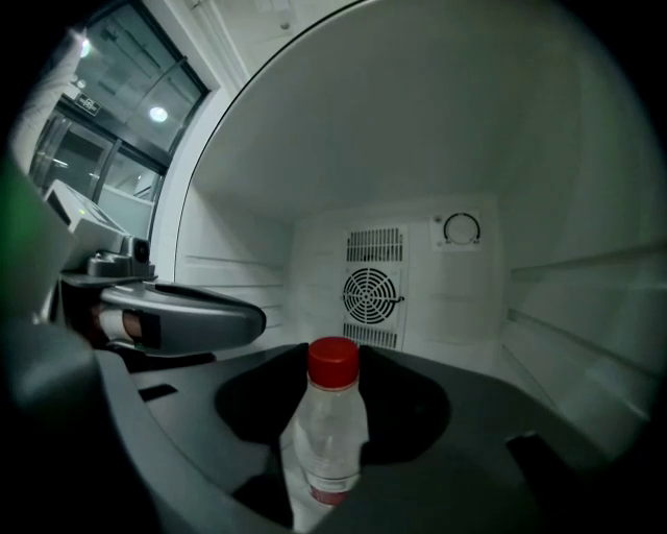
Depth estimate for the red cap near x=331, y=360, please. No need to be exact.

8 centimeters

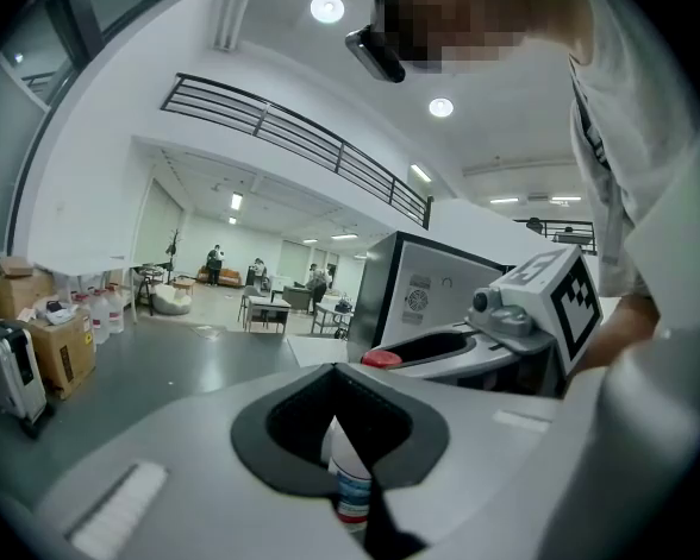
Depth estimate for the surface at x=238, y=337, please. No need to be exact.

220 centimeters

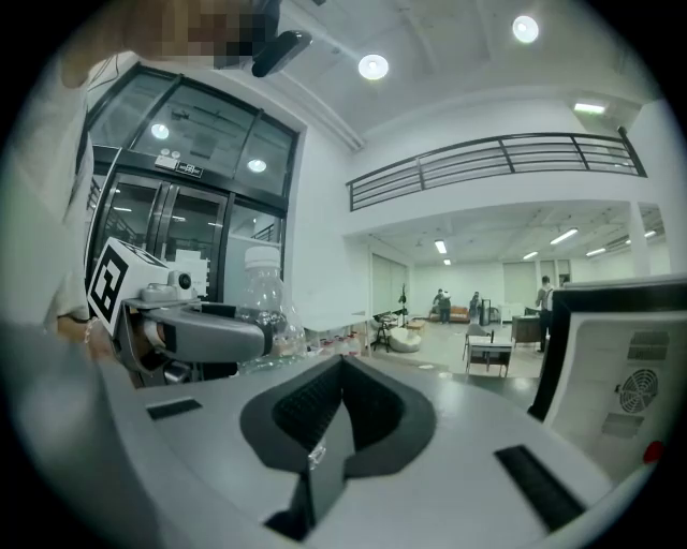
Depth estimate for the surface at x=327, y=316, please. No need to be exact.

289 centimeters

